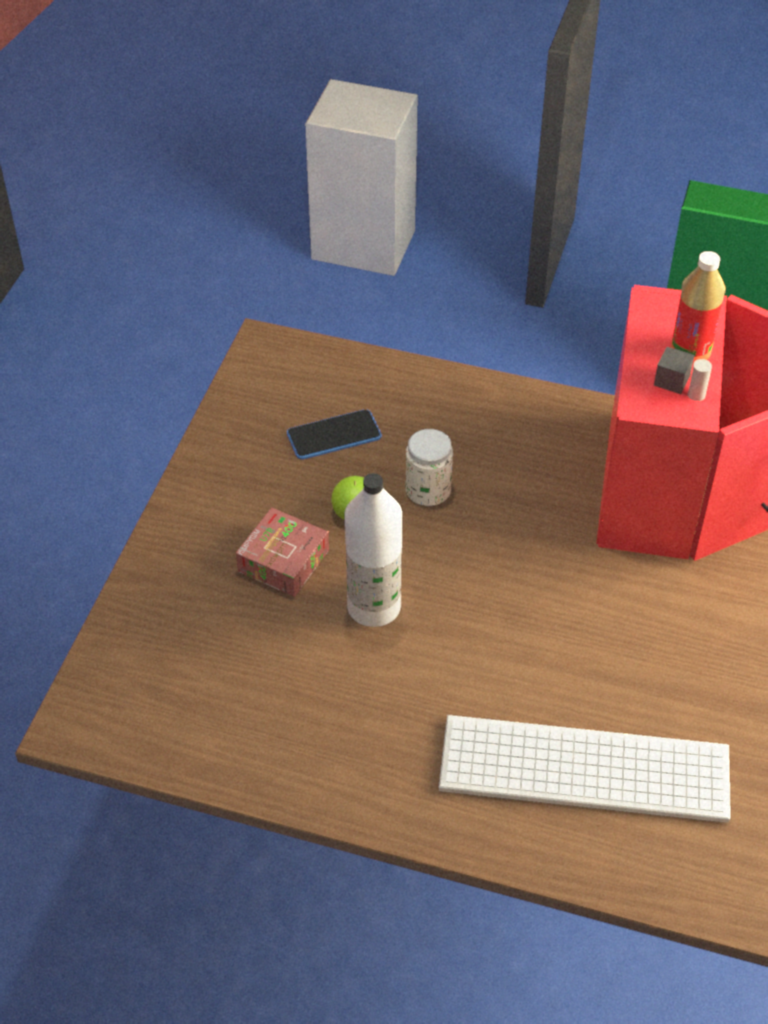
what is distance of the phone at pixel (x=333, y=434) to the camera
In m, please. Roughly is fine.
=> 2.8 m, roughly.
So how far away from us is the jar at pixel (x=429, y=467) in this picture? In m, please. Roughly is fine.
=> Looks like 2.7 m.
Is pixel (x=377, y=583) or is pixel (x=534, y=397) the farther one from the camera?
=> Pixel (x=534, y=397) is the farther one.
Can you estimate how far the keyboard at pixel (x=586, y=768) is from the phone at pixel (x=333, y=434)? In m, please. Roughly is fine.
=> My estimate is 0.8 m.
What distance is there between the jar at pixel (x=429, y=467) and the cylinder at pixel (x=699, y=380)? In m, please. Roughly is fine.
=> It's about 0.5 m.
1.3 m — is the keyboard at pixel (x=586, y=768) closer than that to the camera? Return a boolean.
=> False
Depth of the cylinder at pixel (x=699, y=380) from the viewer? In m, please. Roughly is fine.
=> Depth: 2.4 m.
